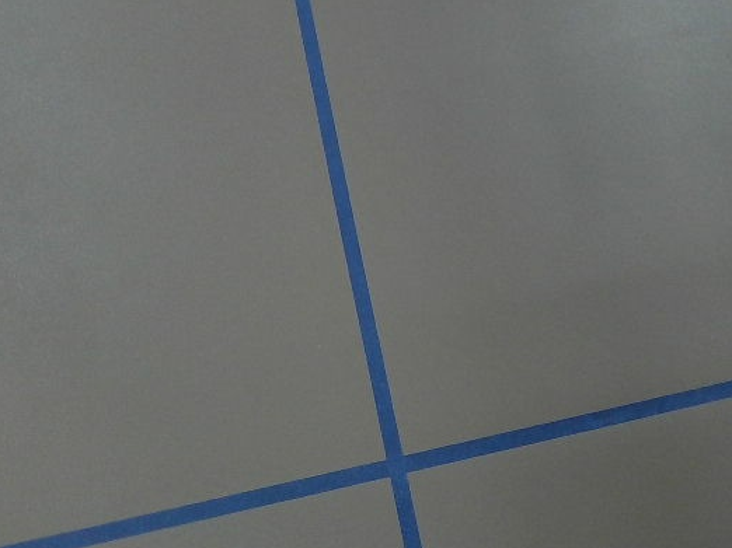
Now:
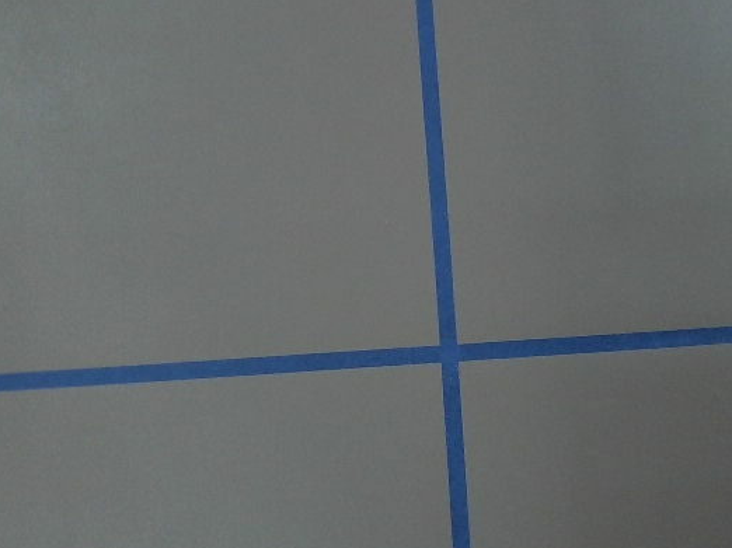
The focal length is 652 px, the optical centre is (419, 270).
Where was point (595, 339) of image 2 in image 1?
[534, 430]
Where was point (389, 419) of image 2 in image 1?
[346, 542]
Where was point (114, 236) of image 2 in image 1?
[57, 400]
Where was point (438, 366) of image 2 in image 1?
[387, 481]
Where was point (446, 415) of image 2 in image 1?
[402, 528]
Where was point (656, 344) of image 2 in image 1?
[594, 425]
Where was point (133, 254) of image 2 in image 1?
[77, 415]
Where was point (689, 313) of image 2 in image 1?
[619, 390]
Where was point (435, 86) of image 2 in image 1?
[349, 212]
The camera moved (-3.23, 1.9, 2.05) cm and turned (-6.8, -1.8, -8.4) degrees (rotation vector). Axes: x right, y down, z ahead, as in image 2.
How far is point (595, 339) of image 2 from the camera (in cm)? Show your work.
In image 1: (534, 430)
Lens distortion: small
Without the rotation = (534, 430) rotated by (6.8, 1.8, 8.4) degrees = (534, 367)
Disparity in x = 534 − 595 = -61 px
Pixels from centre = 534 − 419 = 115 px
Depth = (focal length × move right − pixels from centre × move ahead) ÷ disparity = (652 × (-3.23) − 115 × 2.05) ÷ (-61) = (-2105.96 − 235.75) ÷ (-61) = -2341.71 ÷ (-61) = 38.4 cm
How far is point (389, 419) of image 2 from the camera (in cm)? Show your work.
In image 1: (346, 542)
Lens distortion: small
Without the rotation = (346, 542) rotated by (6.8, 1.8, 8.4) degrees = (337, 443)
Disparity in x = 337 − 389 = -52 px
Pixels from centre = 337 − 419 = -82 px
Depth = (focal length × move right − pixels from centre × move ahead) ÷ disparity = (652 × (-3.23) − (-82) × 2.05) ÷ (-52) = (-2105.96 − (-168.1)) ÷ (-52) = -1937.86 ÷ (-52) = 37.3 cm
